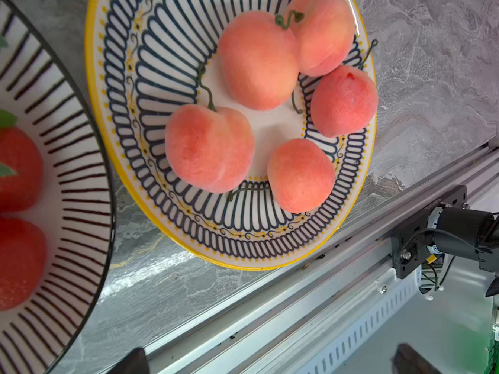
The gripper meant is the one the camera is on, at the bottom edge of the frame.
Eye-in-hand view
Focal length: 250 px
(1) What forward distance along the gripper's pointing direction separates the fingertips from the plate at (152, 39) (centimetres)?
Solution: about 10.5 centimetres
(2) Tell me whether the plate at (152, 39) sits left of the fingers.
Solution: yes
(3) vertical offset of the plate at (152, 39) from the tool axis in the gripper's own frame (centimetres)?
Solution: up 10.8 centimetres
